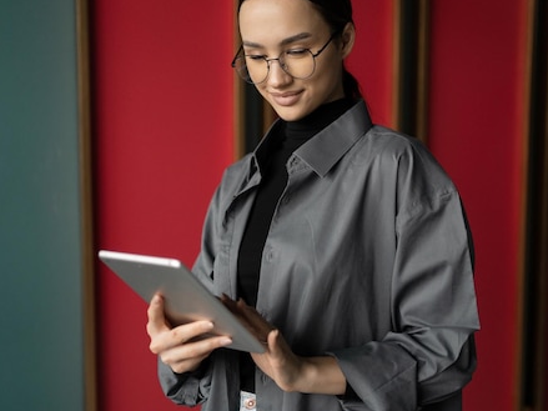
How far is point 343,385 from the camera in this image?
1.00 meters

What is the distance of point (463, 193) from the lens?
233 centimetres

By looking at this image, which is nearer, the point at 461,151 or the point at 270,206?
the point at 270,206

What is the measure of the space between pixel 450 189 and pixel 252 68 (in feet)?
1.17

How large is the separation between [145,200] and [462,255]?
0.98 metres

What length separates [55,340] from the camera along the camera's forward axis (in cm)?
173

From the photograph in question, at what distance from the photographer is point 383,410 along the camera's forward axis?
0.98 m

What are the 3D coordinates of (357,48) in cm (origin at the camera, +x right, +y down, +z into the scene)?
(24, -45, 205)

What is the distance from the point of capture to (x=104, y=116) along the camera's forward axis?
1744mm

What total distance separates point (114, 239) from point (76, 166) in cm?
20

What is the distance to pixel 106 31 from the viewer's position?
1.72 meters

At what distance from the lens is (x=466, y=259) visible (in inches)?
40.1

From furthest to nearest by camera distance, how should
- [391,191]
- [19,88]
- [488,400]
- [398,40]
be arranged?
1. [488,400]
2. [398,40]
3. [19,88]
4. [391,191]

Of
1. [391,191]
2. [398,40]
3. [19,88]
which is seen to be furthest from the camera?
[398,40]

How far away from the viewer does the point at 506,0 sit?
91.2 inches

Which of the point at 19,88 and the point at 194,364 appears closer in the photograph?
the point at 194,364

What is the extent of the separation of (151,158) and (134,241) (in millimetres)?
213

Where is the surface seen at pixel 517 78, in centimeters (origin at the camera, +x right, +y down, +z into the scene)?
(83, -43, 239)

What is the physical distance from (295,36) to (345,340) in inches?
18.3

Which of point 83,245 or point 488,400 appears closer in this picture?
point 83,245

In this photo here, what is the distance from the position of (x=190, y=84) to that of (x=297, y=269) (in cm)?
87

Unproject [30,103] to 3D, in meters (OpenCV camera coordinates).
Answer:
(-0.55, -0.23, 1.65)

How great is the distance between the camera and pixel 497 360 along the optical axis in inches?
98.4
